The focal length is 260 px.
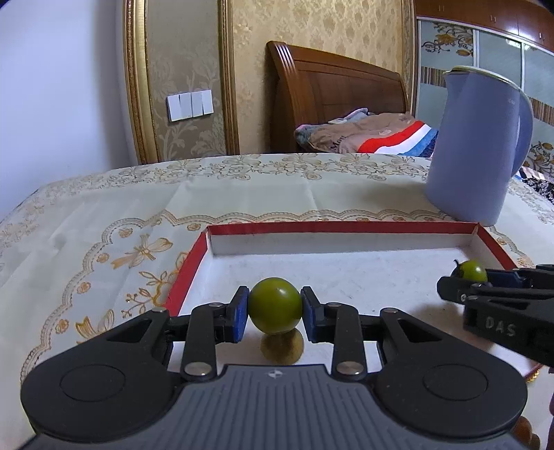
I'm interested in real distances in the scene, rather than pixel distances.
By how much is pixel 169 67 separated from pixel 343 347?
0.884 m

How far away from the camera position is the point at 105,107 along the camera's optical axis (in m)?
0.634

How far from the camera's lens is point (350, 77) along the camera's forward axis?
52.25 inches

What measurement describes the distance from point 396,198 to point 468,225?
137mm

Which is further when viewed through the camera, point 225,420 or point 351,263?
point 351,263

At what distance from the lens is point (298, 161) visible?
1.628 ft

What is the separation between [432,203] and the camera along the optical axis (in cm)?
35.7

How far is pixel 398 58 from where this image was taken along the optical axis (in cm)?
192.6

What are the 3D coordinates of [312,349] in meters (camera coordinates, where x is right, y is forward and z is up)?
(0.027, 0.169, -0.085)

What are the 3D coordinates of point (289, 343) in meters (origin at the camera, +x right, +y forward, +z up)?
(0.009, 0.151, -0.070)

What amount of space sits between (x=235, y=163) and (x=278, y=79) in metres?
0.808

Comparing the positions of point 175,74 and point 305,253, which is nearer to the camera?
point 305,253

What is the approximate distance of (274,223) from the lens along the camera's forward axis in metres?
0.245

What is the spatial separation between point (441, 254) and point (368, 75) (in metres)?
1.725

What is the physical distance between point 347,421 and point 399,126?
1.635 m

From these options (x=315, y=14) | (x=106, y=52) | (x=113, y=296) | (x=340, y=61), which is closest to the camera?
(x=113, y=296)

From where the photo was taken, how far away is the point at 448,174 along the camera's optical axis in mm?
317

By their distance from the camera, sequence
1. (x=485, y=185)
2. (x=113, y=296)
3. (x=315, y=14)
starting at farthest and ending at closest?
(x=315, y=14)
(x=485, y=185)
(x=113, y=296)

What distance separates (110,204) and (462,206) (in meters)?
0.550

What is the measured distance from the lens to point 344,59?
1.268 meters

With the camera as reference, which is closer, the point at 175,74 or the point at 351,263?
the point at 351,263

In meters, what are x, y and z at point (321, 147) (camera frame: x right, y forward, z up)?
(0.184, 0.967, 0.325)

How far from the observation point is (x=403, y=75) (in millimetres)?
2116
